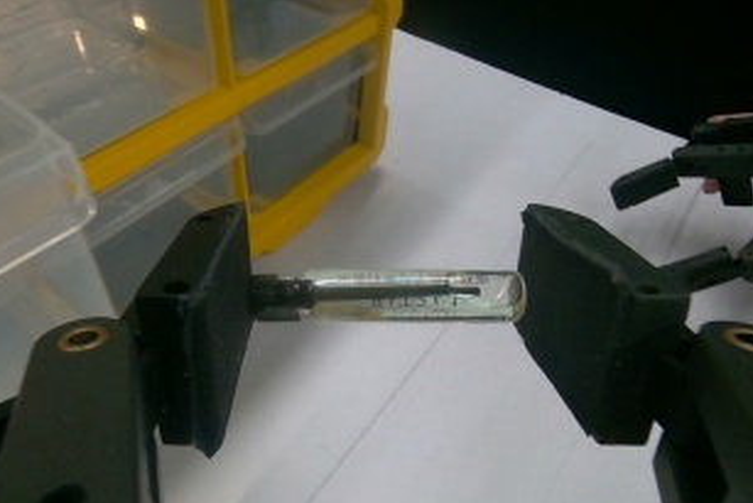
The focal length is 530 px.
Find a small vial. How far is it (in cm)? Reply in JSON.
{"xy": [337, 295], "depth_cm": 9.2}
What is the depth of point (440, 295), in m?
0.092
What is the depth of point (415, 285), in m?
0.092
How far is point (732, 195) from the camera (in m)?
0.352
